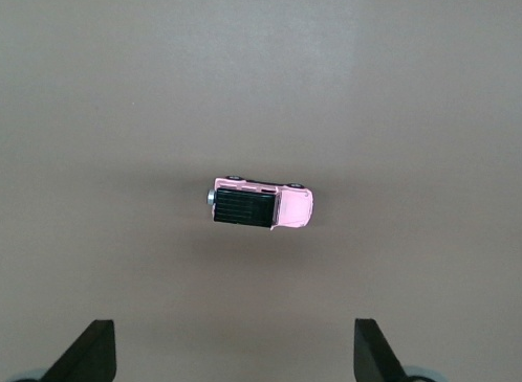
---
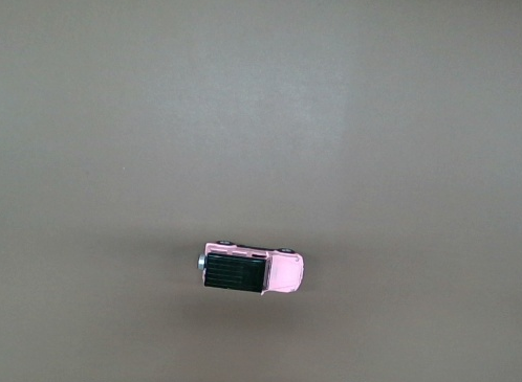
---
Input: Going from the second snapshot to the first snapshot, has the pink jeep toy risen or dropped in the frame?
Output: risen
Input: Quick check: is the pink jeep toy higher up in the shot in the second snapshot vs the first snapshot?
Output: no
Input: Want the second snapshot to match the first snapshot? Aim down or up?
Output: down
